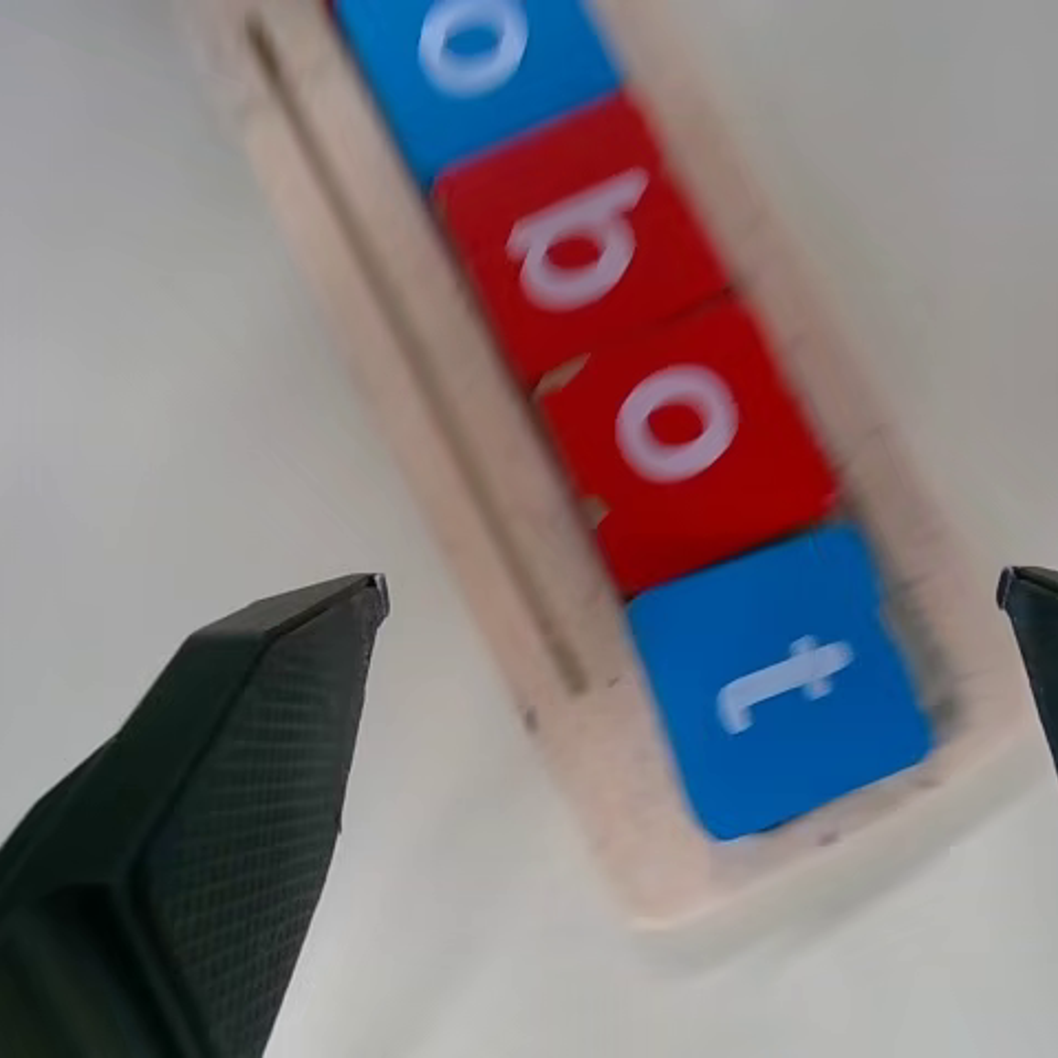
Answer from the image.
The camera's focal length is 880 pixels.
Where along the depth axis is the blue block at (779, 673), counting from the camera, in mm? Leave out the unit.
114
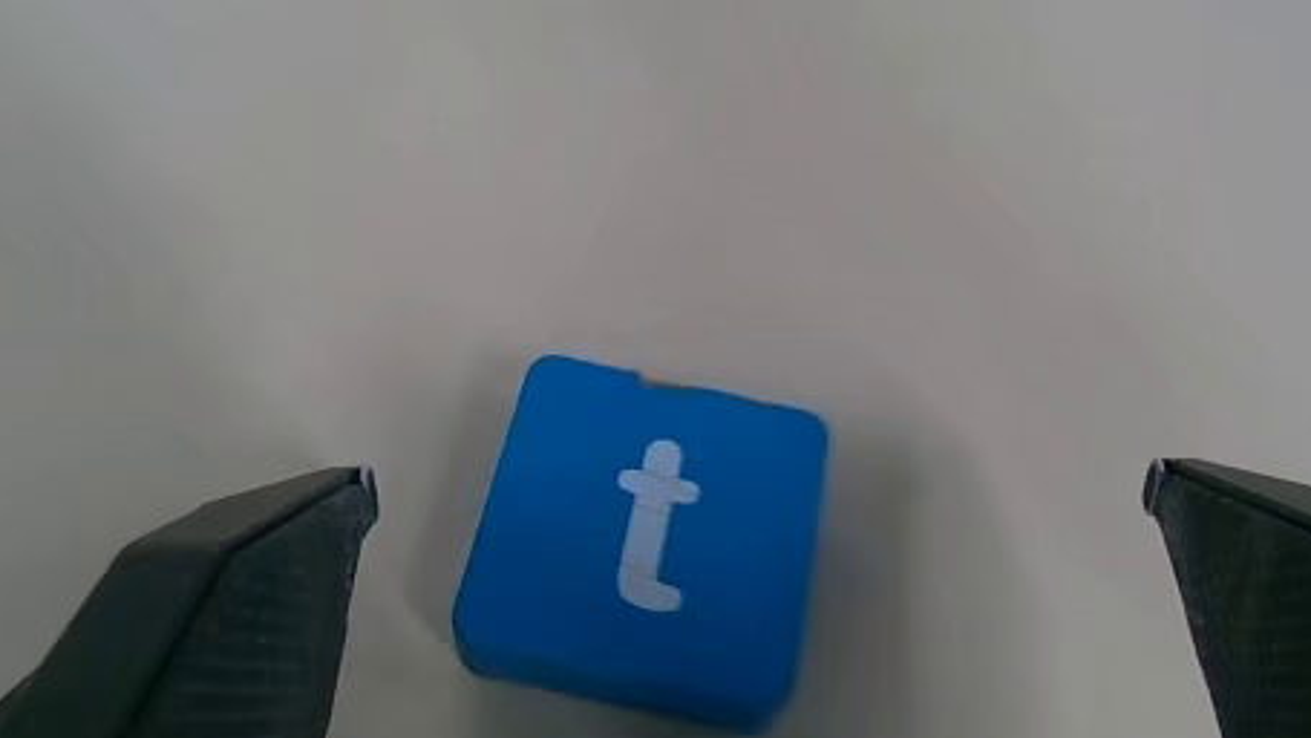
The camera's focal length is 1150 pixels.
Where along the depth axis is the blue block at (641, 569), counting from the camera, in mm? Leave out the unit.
114
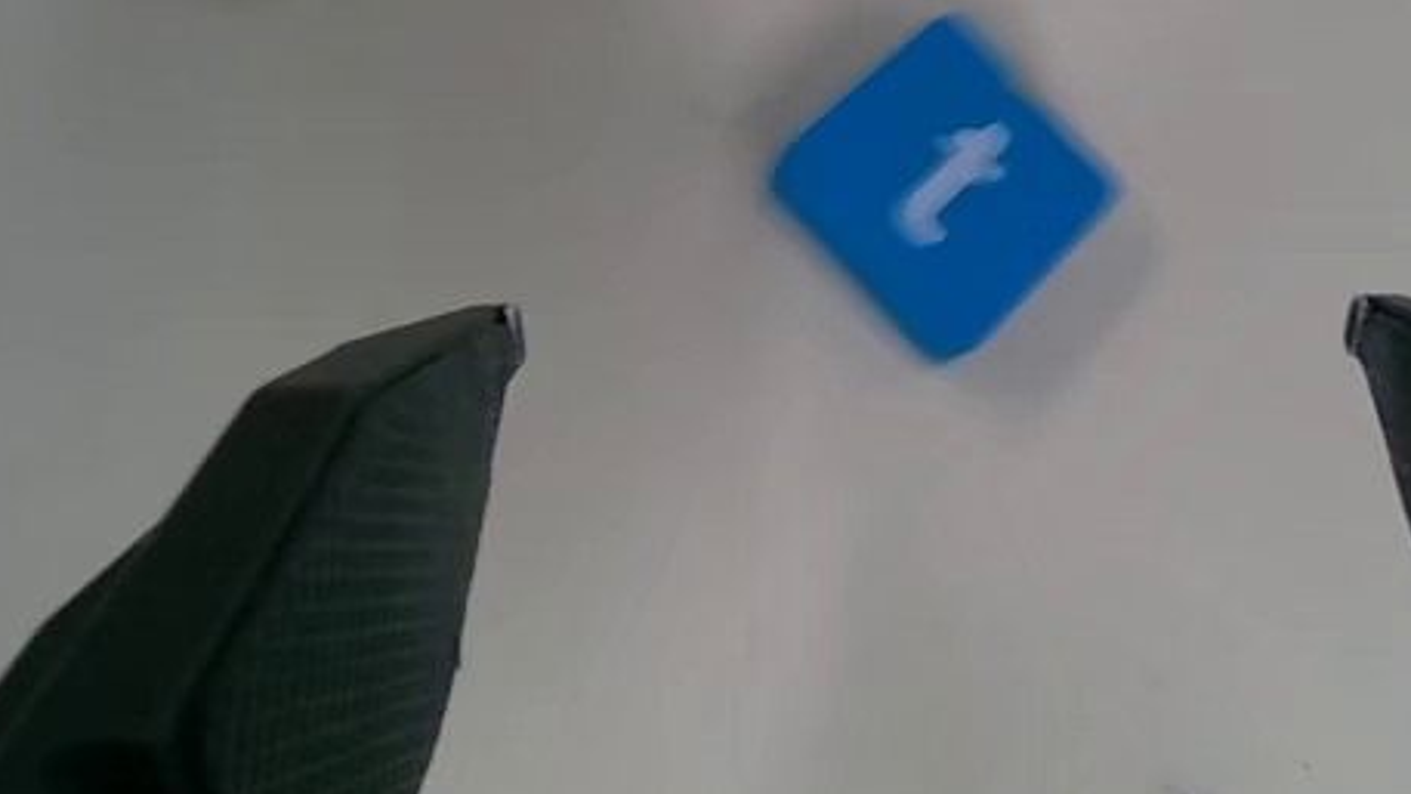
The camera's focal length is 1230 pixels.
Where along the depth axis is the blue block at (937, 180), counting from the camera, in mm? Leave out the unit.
165
